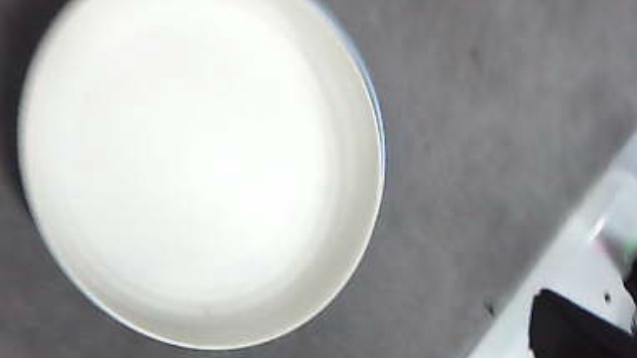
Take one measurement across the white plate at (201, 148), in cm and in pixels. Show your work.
Real size ≈ 20.1 cm
Edge pixels: (24, 99), (380, 200)
Size in the image = √((380 - 24)² + (200 - 99)²) = 370 px
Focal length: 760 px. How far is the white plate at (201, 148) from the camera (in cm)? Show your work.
Distance = focal length · real size / size in the image = 760 · 20.1 / 370 = 41.3 cm
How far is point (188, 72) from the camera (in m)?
0.41
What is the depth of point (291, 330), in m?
0.40
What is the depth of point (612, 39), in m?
0.55
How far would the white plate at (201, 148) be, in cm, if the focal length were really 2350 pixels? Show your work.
Distance = focal length · real size / size in the image = 2350 · 20.1 / 370 = 127.7 cm
